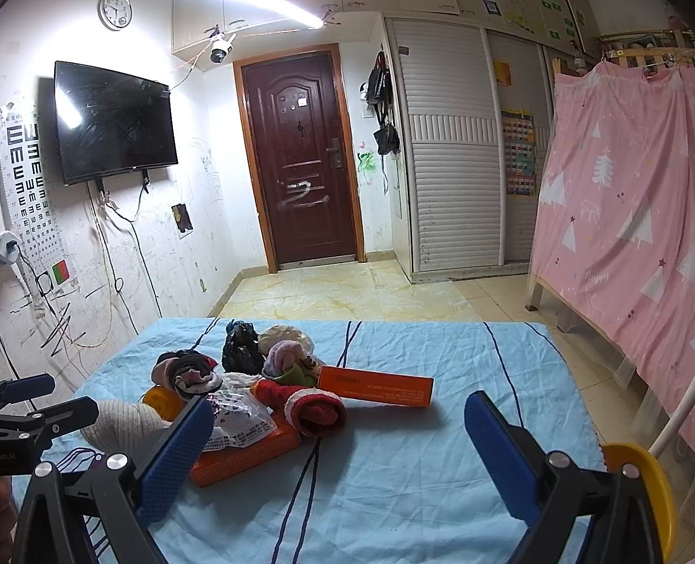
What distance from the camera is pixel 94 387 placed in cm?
27.5

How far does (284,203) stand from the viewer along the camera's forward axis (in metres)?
2.597

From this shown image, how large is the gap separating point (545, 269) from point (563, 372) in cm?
159.4

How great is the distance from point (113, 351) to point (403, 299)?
173.0 cm

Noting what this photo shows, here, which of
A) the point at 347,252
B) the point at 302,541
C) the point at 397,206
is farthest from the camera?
the point at 347,252

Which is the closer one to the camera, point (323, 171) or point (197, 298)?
point (197, 298)

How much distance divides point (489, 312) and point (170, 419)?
1.858m

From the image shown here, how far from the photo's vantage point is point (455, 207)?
6.661ft

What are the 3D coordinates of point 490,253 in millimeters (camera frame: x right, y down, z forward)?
(1117, -245, 2175)

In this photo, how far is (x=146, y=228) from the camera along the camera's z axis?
4.327 feet

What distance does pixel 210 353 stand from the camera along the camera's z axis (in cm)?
34.0

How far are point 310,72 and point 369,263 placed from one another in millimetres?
1830

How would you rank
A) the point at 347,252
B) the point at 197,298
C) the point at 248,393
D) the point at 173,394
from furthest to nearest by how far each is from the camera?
the point at 347,252 → the point at 197,298 → the point at 173,394 → the point at 248,393

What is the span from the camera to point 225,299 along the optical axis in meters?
2.293

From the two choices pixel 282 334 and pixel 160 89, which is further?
pixel 160 89

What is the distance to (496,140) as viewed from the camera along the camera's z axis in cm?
183.4

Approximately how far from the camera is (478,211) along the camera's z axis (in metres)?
2.043

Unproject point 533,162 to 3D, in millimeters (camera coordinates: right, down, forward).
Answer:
(1466, -982, 1934)

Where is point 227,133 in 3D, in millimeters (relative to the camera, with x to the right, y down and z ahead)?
(-1015, -1319, 2253)

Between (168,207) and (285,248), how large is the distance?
130.4 centimetres

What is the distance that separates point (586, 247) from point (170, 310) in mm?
2222

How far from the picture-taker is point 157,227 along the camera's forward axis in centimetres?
143.4

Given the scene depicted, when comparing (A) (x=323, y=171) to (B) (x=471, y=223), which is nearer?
(B) (x=471, y=223)
